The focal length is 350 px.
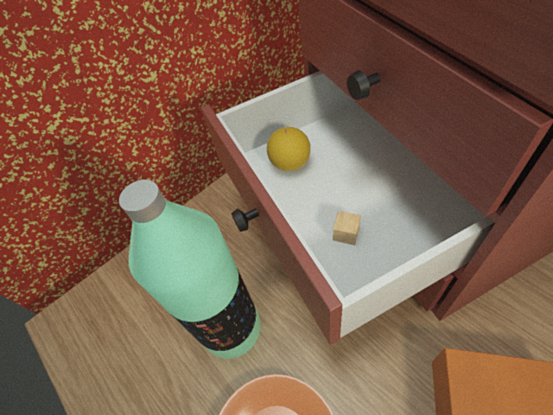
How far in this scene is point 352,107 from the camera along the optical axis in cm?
57.5

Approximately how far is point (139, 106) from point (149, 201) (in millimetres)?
380

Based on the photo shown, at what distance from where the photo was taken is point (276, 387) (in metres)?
0.449

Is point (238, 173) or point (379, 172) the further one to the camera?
point (379, 172)

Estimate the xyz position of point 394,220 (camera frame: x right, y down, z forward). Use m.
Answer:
(0.146, 0.016, 0.441)

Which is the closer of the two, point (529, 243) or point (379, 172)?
point (529, 243)

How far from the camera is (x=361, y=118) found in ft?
1.830

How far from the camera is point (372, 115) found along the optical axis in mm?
388

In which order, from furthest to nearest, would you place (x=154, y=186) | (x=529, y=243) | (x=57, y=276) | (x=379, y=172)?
(x=57, y=276), (x=379, y=172), (x=529, y=243), (x=154, y=186)

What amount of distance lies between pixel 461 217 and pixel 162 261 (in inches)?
13.76

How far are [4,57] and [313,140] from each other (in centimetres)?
40.6

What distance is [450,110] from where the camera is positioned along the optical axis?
283 millimetres

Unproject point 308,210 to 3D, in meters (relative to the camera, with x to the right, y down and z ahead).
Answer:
(0.042, 0.004, 0.465)

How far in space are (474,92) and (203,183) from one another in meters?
0.615

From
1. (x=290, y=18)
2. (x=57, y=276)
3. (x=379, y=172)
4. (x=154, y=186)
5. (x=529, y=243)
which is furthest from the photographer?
(x=290, y=18)

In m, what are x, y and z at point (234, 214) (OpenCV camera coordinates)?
(-0.047, 0.008, 0.399)

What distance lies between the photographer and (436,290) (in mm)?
431

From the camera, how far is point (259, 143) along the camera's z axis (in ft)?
1.781

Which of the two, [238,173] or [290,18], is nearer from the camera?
[238,173]

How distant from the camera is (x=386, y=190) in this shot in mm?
469

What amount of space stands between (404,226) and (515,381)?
0.196 metres

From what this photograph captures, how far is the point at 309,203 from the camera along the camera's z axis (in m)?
0.472

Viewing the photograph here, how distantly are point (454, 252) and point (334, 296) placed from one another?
137mm
